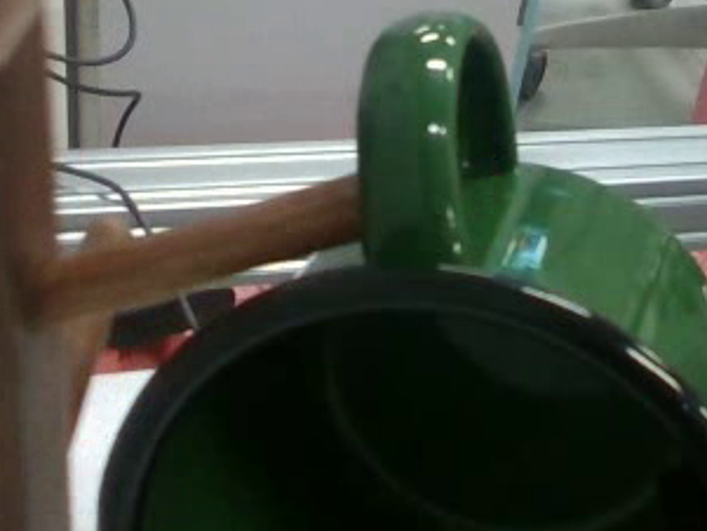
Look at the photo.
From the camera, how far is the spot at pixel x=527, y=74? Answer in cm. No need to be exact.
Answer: I'd estimate 196 centimeters.
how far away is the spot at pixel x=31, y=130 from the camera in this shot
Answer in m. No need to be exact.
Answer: The camera is 0.21 meters from the spot at pixel x=31, y=130.
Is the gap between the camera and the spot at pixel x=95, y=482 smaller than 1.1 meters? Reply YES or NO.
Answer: YES
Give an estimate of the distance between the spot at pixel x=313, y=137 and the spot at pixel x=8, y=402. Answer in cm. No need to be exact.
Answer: Looks like 85 centimeters.
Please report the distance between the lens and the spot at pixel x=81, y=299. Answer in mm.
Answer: About 214 millimeters.
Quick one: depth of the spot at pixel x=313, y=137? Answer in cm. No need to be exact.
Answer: 107 centimeters or so.
